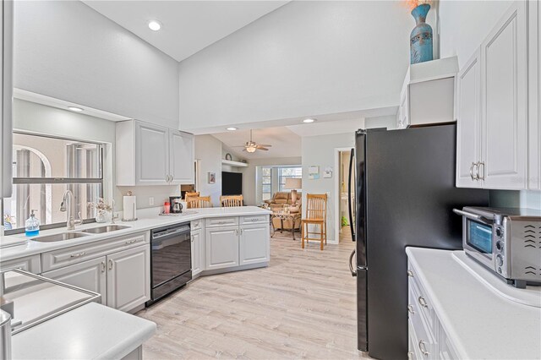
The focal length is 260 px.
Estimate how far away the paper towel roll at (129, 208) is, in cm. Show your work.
Opposite edges: (129, 195), (129, 221)
True size ≈ 30.9 cm
Apparent size = 221 - 195 = 26 px
Distance = focal length × true size / apparent size = 260 × 30.9 / 26 = 309.0 cm
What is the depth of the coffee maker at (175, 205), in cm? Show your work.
Opposite edges: (176, 196), (176, 213)
True size ≈ 25.3 cm
Apparent size = 213 - 196 = 17 px
Distance = focal length × true size / apparent size = 260 × 25.3 / 17 = 386.9 cm
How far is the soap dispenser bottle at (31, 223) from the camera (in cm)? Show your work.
Opposite edges: (32, 209), (32, 236)
True size ≈ 24.0 cm
Apparent size = 236 - 209 = 27 px
Distance = focal length × true size / apparent size = 260 × 24.0 / 27 = 231.1 cm
